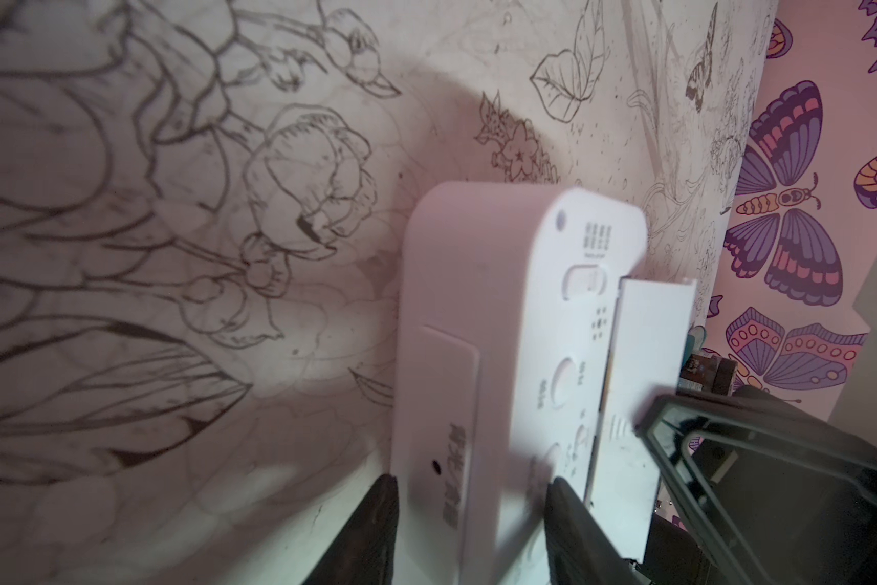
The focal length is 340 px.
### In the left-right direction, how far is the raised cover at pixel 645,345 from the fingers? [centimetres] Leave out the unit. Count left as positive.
-5.8

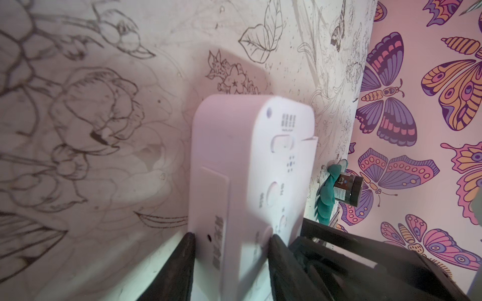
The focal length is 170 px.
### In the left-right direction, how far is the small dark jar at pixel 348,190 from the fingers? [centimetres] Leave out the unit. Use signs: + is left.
-26.9

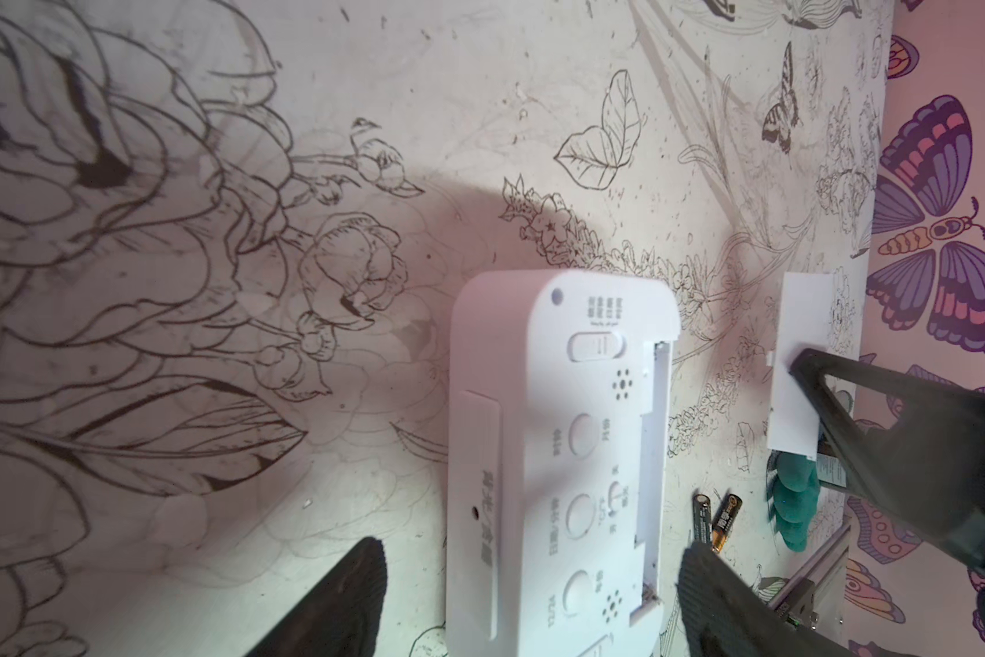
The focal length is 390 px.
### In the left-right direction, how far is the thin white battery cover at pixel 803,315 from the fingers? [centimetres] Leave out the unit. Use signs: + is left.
-15.0

